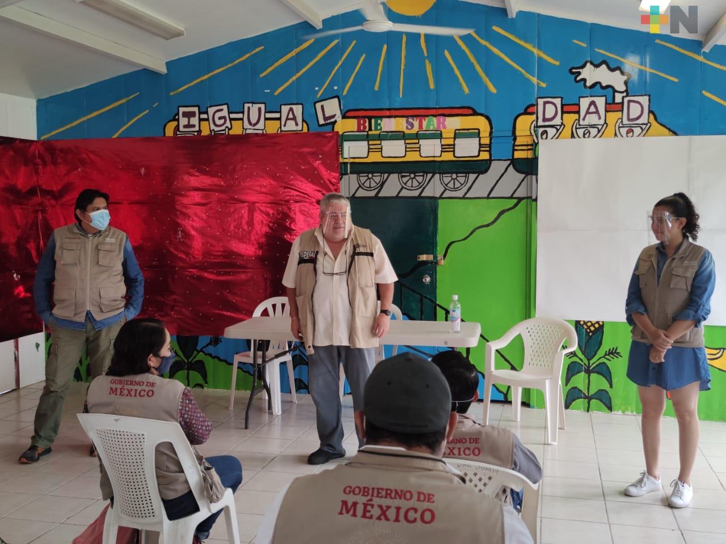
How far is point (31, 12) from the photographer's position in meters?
4.24

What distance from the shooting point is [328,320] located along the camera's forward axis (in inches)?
147

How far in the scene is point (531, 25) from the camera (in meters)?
4.91

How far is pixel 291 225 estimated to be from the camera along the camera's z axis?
5.41m

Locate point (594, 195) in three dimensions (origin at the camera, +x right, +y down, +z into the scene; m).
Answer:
(1.70, -0.56, 4.85)

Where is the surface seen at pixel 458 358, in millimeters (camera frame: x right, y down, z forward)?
(325, 296, 2244)

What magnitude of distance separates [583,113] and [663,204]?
75.3 inches

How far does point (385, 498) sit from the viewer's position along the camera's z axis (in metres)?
1.17

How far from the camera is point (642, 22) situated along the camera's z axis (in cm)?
465

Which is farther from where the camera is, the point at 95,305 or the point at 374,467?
the point at 95,305

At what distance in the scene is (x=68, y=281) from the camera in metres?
4.01

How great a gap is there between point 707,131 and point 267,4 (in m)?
3.28

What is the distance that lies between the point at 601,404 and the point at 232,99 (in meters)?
3.80

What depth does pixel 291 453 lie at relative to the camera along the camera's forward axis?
13.4 ft

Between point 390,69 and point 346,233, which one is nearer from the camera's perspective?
point 346,233

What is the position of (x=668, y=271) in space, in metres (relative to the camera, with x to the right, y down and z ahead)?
(1.47, 0.00, 3.18)

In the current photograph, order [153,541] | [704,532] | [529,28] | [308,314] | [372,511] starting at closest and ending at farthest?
1. [372,511]
2. [153,541]
3. [704,532]
4. [308,314]
5. [529,28]

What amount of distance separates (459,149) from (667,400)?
2.43m

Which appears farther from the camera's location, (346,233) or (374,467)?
(346,233)

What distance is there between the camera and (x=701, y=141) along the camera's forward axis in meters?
4.63

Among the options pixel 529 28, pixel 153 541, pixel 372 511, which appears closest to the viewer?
pixel 372 511

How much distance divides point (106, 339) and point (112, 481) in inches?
77.8

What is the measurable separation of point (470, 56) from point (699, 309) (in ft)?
9.09
